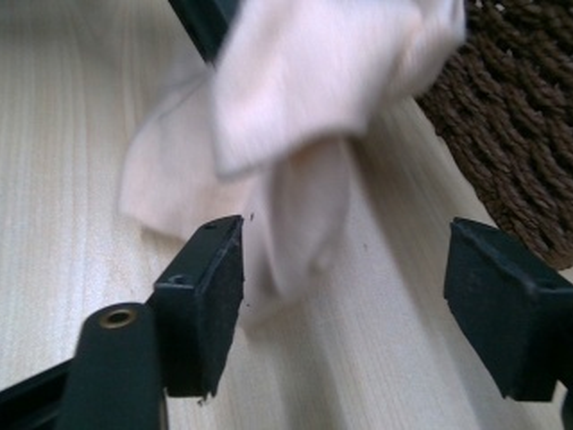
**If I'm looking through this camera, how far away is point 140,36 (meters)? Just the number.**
0.230

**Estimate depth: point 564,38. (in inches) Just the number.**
4.8

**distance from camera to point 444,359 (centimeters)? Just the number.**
14.4

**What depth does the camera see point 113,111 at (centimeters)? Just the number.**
19.9

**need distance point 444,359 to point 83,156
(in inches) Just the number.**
7.0

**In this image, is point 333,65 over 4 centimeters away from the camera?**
Yes.

